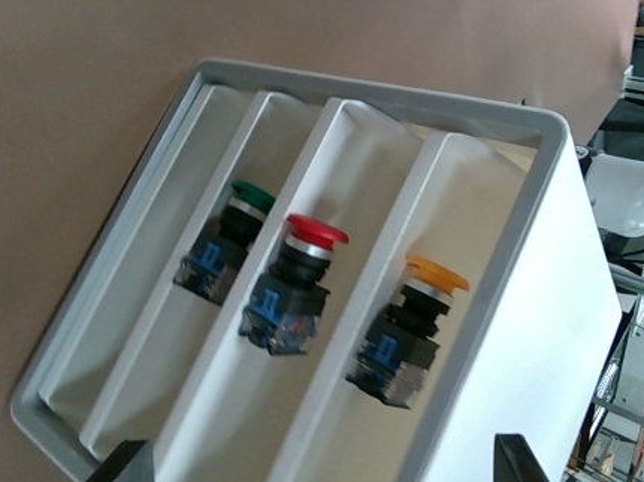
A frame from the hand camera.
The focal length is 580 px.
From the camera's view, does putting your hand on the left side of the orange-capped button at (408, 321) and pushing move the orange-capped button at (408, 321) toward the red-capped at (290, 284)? No
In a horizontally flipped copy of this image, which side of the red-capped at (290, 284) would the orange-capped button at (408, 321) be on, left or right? Left
